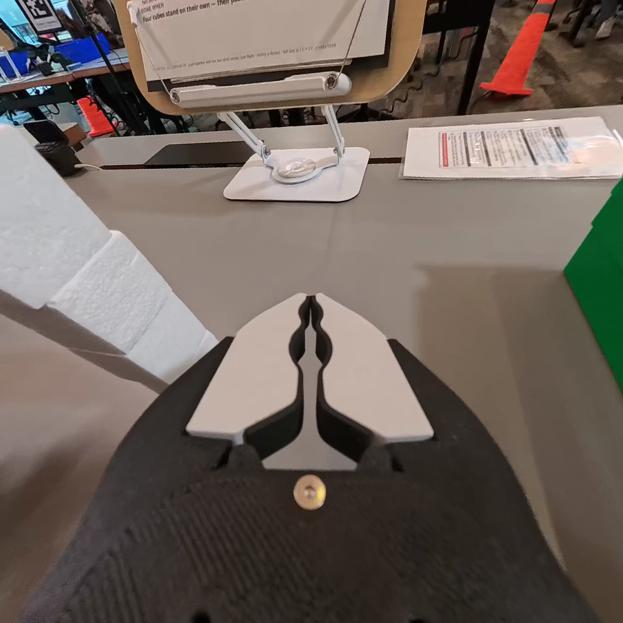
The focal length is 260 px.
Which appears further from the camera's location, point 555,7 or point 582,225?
point 555,7

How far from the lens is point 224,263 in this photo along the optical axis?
1.096ft

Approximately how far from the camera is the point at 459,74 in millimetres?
2678

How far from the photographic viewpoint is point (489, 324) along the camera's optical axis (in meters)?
0.233

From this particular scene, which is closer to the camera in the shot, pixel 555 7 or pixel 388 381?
pixel 388 381

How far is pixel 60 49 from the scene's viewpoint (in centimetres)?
174.5

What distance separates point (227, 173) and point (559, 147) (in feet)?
1.731

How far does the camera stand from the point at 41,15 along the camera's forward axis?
225.6cm

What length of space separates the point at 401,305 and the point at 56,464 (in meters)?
0.329

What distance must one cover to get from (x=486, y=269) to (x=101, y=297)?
320mm

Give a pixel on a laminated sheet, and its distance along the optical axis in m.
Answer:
[505,152], 0.394 m

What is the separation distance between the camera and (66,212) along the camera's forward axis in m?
0.110

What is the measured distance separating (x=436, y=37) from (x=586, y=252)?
487.2 centimetres

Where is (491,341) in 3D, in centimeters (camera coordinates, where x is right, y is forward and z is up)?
(15.4, 22.4, -2.5)

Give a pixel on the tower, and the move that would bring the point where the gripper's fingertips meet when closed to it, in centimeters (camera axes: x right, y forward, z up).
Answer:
(84, 269), offset (-10.3, -2.6, 1.2)

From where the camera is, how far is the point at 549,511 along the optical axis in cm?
15.6

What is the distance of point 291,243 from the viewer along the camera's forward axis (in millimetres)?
339

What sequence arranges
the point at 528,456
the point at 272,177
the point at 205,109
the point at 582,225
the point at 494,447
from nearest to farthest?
the point at 494,447, the point at 528,456, the point at 582,225, the point at 205,109, the point at 272,177

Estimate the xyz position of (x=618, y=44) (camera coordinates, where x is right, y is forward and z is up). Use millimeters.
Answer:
(2941, 2503, 2552)
